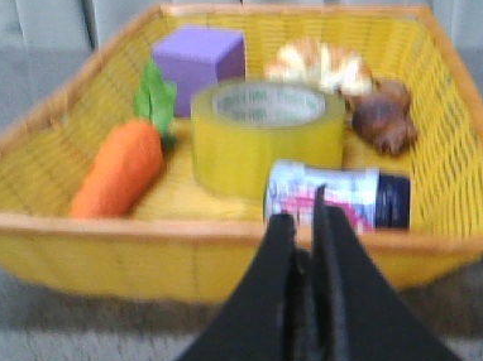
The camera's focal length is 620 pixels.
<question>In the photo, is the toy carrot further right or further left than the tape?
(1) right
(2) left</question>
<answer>2</answer>
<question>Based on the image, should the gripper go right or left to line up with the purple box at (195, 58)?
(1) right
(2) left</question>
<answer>2</answer>
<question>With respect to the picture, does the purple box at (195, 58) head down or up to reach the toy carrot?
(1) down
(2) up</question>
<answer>1</answer>
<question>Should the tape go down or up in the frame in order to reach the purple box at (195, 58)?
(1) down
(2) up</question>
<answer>2</answer>
